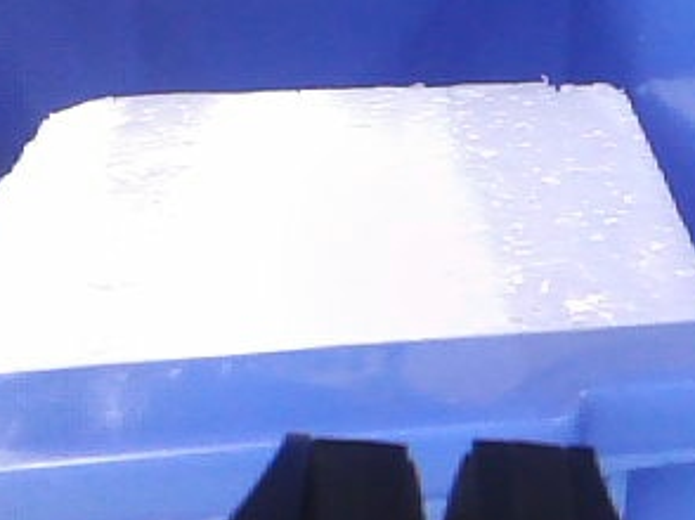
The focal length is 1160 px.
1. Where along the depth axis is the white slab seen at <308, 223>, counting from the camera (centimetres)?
40.8 centimetres
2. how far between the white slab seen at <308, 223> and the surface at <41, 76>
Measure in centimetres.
26.6 centimetres
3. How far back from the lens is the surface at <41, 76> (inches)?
24.2 inches
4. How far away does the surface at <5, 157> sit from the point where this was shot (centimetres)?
60.3 centimetres
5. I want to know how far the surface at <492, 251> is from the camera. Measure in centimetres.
38.1 centimetres
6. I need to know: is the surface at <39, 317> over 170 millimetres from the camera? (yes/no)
yes
